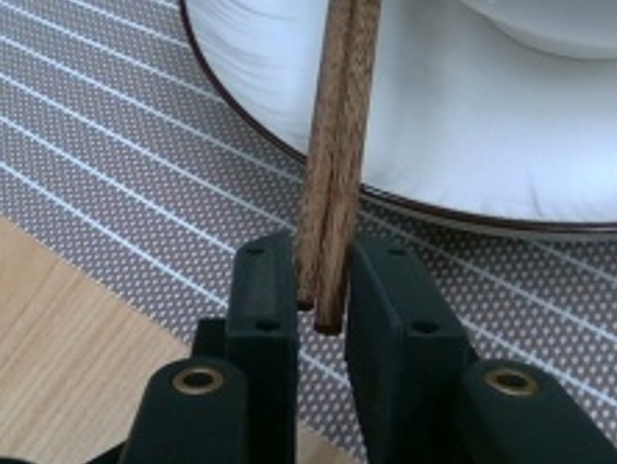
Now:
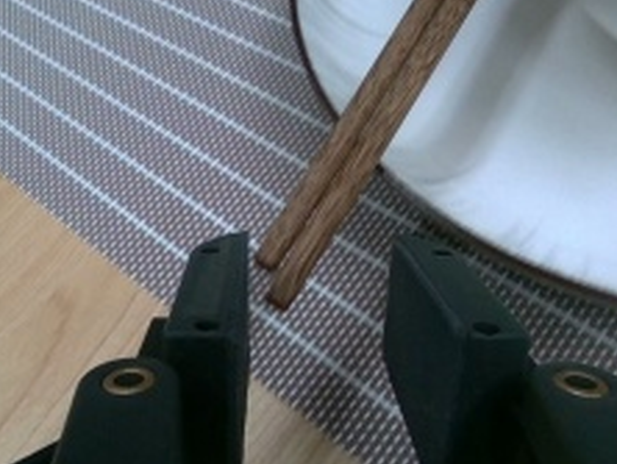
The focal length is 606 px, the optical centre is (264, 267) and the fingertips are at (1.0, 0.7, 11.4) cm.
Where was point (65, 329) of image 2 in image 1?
out of view
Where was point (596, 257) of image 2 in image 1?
[458, 189]
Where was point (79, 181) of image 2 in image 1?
[2, 167]
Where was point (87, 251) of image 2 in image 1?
[10, 229]
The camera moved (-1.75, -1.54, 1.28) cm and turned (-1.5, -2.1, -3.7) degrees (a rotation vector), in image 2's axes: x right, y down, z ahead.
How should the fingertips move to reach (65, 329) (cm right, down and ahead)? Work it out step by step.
Same point in image 1: out of view, so can't triangulate
Estimated depth ≈ 14.9 cm
Right of the camera = (x - centre x) × depth / focal length = (65 - 264) × 14.9 / 606 = -4.9 cm
Down from the camera = (y - centre y) × depth / focal length = (329 - 267) × 14.9 / 606 = 1.5 cm
Offset = (right, down, depth) - fingertips = (-4.9, 1.5, 14.9) - (1.0, 0.7, 11.4) = (-5.9, 0.8, 3.5) cm
Would the fingertips close on that exact spot? no
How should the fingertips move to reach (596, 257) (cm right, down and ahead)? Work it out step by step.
Same point in image 1: (458, 189)
Lens distortion: small
Corrected for the turn = (458, 189) rotated by (1.5, 2.1, 3.7) degrees = (489, 185)
Shift in x = 489 - 596 = -107 px
Pixels from centre = 489 - 264 = 225 px
Depth = (focal length × move right - pixels from centre × move ahead) / shift = (606 × (-1.75) - 225 × 1.28) / (-107) = (-1060.5 - 288) / (-107) = -1348.5 / (-107) = 12.6 cm
Right of the camera = (x - centre x) × depth / focal length = (596 - 264) × 12.6 / 606 = 6.9 cm
Down from the camera = (y - centre y) × depth / focal length = (257 - 267) × 12.6 / 606 = -0.2 cm
Offset = (right, down, depth) - fingertips = (6.9, -0.2, 12.6) - (1.0, 0.7, 11.4) = (5.9, -0.9, 1.2) cm
Would the fingertips close on that exact spot? no
